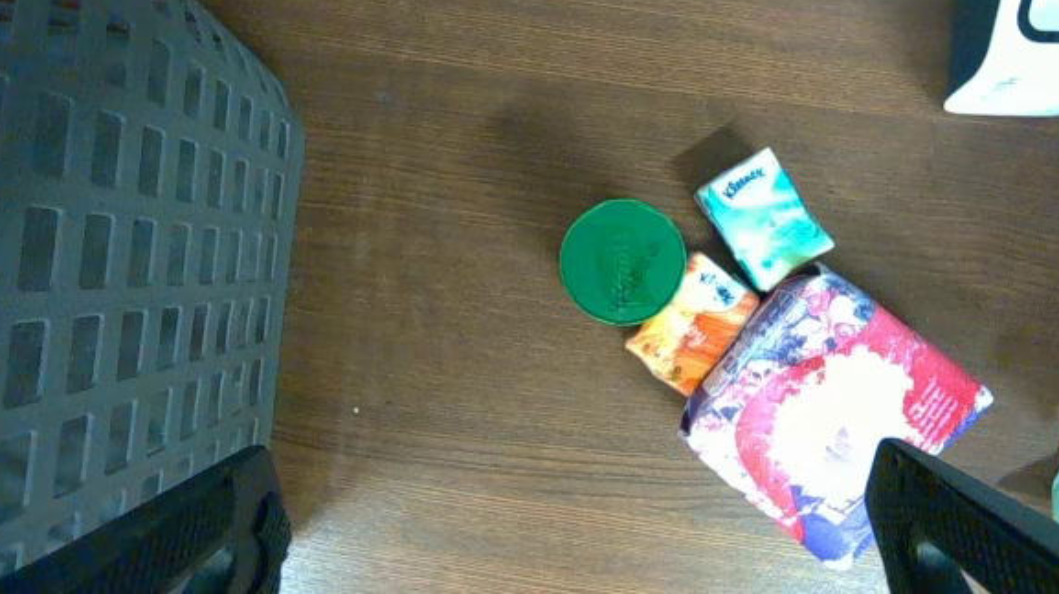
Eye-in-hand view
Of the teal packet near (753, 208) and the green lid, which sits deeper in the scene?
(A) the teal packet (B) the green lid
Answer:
(A)
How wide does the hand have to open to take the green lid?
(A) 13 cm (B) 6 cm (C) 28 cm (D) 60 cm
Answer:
(B)
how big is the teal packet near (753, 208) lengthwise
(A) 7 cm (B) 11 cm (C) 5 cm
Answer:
(A)
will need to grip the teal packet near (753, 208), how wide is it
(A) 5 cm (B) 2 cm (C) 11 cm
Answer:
(A)
